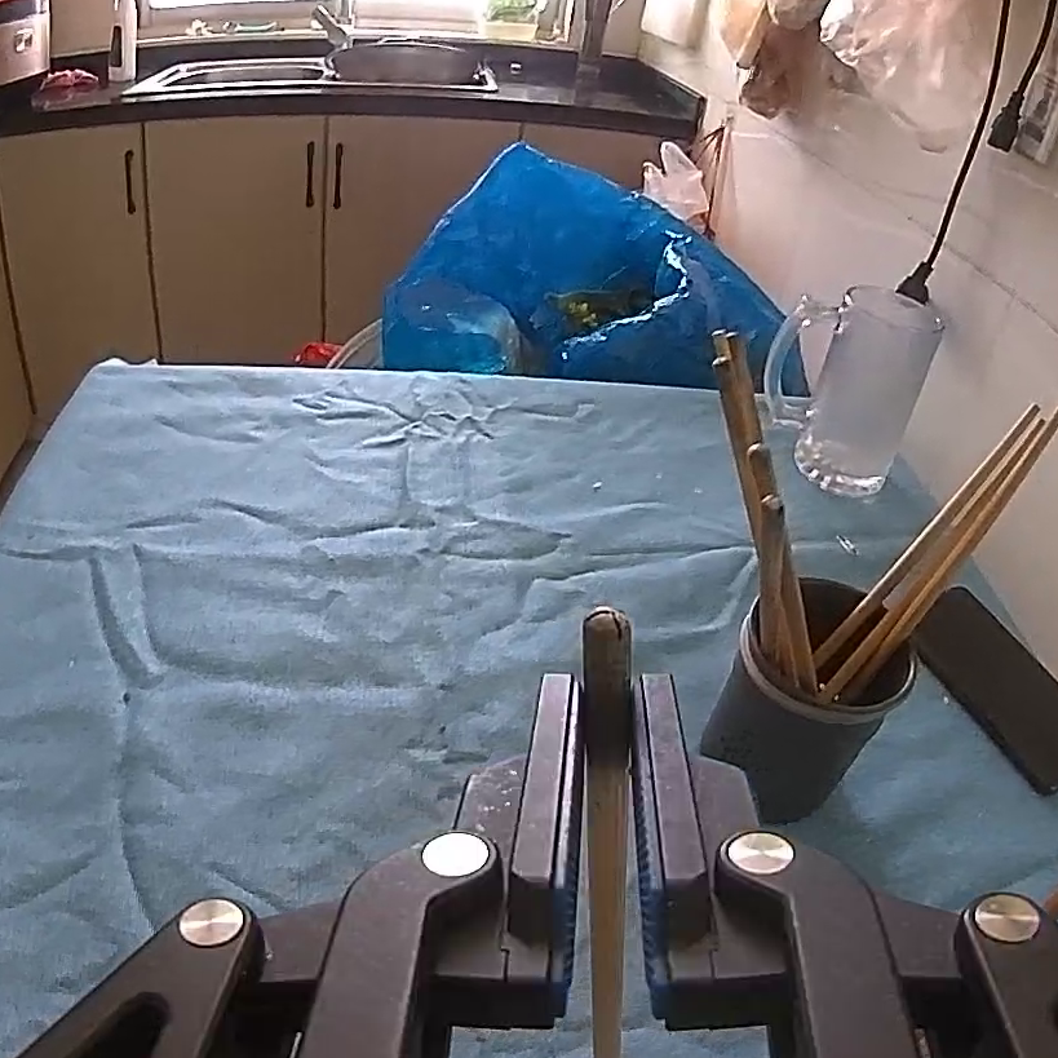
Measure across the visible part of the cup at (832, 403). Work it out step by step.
Physical span ~ 16.2 cm
Endpoints: (805, 475), (877, 287)
Span in pixels = sqrt((877 - 805)**2 + (475 - 287)**2) = 201 px
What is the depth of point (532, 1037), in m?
0.263
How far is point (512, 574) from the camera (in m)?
0.476
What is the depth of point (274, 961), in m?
0.064
